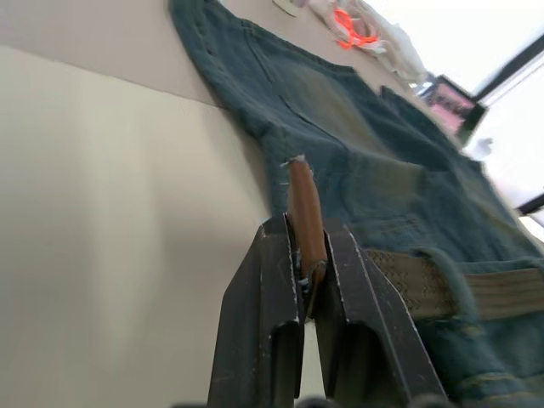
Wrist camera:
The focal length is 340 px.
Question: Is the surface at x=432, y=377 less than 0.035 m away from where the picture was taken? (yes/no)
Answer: no

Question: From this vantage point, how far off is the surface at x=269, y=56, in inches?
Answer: 12.0 in

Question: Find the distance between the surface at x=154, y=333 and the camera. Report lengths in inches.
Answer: 3.9 in

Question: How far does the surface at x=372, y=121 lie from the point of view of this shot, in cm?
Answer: 35.8 cm

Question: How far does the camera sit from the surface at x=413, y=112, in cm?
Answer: 50.4 cm

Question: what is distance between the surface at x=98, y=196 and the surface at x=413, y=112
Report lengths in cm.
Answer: 49.4 cm

